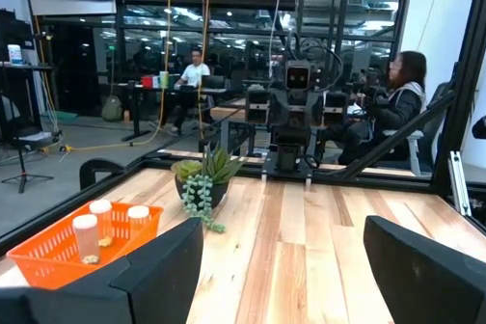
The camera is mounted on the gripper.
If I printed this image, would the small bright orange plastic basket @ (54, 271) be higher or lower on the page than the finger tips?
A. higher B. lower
B
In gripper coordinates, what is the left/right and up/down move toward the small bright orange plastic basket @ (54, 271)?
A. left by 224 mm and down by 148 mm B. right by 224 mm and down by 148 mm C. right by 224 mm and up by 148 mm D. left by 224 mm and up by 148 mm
A
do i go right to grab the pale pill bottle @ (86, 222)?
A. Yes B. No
B
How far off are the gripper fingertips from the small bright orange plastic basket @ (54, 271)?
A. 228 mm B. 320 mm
B
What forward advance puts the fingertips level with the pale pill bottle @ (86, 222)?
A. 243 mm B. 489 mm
A
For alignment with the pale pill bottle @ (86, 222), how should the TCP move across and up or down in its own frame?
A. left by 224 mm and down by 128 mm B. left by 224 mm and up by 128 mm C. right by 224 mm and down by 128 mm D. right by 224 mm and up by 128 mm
A
